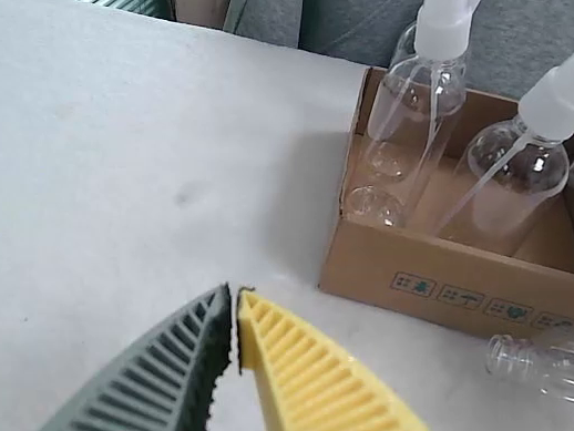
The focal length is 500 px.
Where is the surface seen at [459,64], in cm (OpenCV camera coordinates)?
(7.8, -6.8, 22.9)

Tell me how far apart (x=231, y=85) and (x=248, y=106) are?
0.109 ft

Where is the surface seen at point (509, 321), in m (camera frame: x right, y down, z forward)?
(0.103, 0.049, 0.237)

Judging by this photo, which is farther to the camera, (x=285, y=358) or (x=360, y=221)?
(x=360, y=221)

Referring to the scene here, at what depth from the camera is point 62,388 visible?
20.4 cm

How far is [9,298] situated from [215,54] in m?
0.29

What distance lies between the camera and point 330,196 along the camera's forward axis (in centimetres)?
32.3

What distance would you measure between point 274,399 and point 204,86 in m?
0.34

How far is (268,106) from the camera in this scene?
39.6 cm

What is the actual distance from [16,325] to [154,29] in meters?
0.33

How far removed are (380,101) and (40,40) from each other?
32.4cm

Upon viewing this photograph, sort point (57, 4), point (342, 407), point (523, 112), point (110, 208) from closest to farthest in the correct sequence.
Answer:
point (342, 407) < point (523, 112) < point (110, 208) < point (57, 4)

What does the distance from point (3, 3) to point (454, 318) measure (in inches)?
18.96

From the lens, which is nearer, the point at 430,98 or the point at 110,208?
the point at 430,98

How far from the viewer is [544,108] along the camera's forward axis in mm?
186

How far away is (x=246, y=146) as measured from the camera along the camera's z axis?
351 millimetres

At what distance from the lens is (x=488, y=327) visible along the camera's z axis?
0.24 metres

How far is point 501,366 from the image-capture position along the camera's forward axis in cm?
24.4

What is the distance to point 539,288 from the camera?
0.22m

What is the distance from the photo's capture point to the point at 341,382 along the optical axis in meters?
0.10

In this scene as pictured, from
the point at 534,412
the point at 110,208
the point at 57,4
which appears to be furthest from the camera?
the point at 57,4

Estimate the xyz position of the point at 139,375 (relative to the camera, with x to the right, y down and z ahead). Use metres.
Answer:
(-0.027, 0.029, 0.092)

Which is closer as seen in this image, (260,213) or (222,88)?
(260,213)
